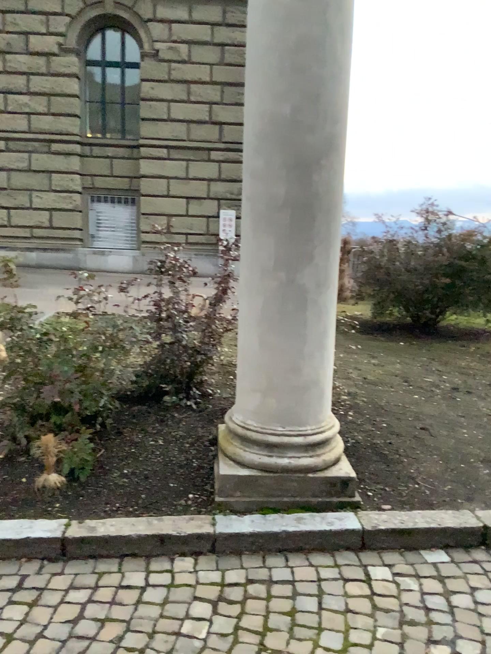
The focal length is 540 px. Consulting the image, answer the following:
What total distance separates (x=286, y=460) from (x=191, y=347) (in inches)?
57.0

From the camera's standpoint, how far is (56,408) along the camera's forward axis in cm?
341

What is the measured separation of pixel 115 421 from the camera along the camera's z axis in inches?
142

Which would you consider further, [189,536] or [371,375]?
[371,375]

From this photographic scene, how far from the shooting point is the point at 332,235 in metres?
2.75

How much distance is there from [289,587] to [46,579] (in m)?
1.03

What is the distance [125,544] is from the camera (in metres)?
2.50

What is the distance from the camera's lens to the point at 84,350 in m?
3.06

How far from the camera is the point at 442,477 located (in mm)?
3086

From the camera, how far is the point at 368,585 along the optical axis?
91.2 inches

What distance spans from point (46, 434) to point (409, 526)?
6.75 ft

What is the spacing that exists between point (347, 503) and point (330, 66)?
2174 mm

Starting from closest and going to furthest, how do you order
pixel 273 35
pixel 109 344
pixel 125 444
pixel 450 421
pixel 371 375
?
pixel 273 35
pixel 109 344
pixel 125 444
pixel 450 421
pixel 371 375

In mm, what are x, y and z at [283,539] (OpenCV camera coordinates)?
(188, 1046, 2576)

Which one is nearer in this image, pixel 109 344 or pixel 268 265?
pixel 268 265

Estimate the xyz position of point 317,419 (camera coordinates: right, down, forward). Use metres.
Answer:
(0.39, 0.53, 2.88)

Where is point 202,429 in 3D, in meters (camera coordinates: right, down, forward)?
(-0.28, 0.72, 3.57)

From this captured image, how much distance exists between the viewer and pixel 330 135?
2.63 metres

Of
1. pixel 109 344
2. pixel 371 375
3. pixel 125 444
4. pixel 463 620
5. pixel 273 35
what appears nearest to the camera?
pixel 463 620

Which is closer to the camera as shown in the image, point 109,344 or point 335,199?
point 335,199

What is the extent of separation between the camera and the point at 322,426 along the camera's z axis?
9.57ft

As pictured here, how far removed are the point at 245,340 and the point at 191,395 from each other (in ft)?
4.27

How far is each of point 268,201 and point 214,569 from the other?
172cm
